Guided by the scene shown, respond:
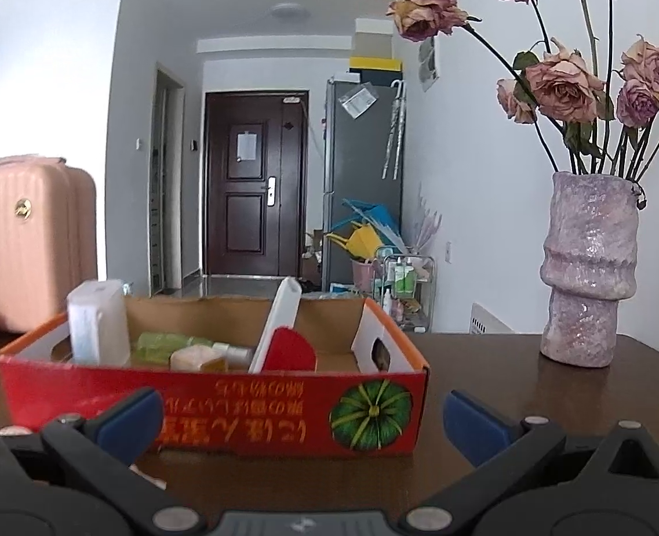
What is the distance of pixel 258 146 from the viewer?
15.414ft

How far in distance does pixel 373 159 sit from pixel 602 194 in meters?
2.678

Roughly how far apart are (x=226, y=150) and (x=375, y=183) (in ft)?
7.642

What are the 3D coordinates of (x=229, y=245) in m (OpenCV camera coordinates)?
(-1.137, -0.260, 4.857)

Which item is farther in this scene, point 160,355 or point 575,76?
point 160,355

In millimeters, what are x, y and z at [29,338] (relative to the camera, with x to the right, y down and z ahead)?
(-259, 58, 305)

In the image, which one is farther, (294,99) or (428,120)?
(294,99)

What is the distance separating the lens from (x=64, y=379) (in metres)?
0.262

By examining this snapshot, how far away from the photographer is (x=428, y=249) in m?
2.239

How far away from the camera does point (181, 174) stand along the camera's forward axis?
4002mm

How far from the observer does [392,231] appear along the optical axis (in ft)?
8.120

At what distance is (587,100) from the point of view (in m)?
0.316

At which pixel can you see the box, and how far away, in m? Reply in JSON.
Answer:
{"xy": [211, 394], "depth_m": 0.275}

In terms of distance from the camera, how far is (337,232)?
3.011 meters

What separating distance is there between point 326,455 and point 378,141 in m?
2.921

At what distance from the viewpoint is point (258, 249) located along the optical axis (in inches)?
191.67

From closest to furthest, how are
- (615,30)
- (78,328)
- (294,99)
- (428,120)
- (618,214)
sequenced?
(78,328) → (618,214) → (615,30) → (428,120) → (294,99)

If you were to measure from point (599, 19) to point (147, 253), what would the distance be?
3.478 metres
